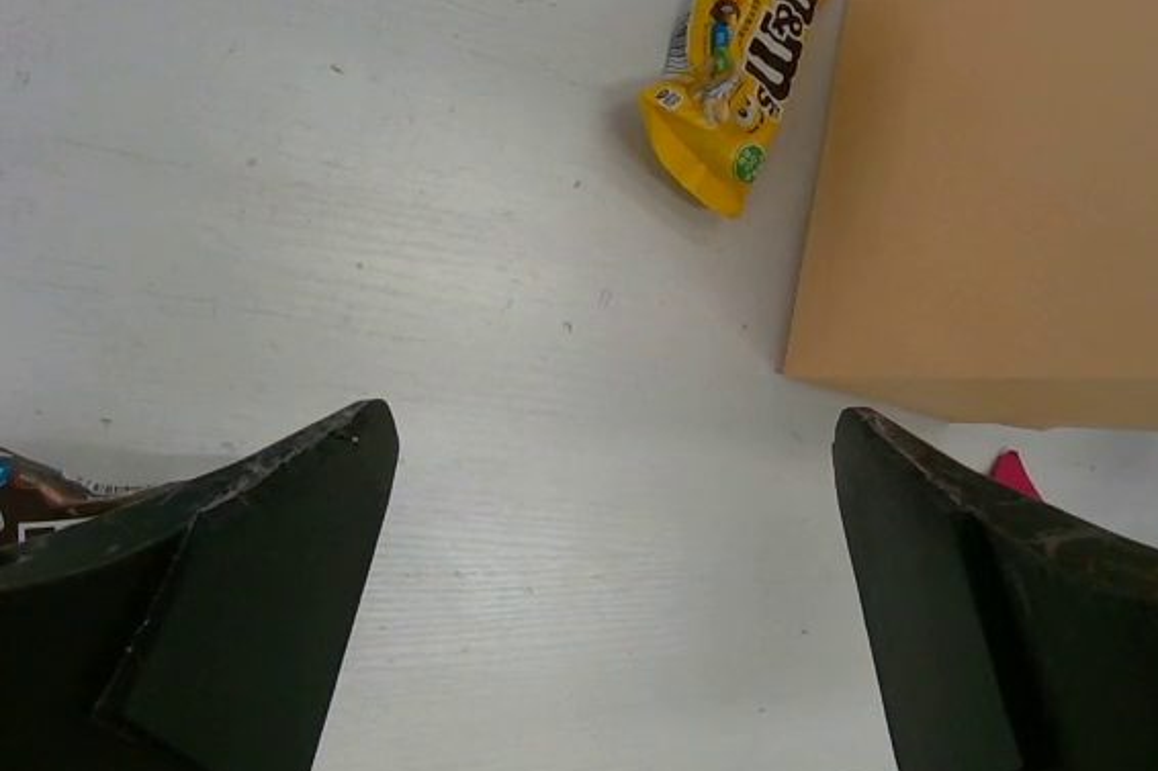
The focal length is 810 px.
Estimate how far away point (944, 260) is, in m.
0.283
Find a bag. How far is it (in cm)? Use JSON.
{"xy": [741, 50], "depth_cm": 32.0}
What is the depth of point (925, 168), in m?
0.301
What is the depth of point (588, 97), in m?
0.315
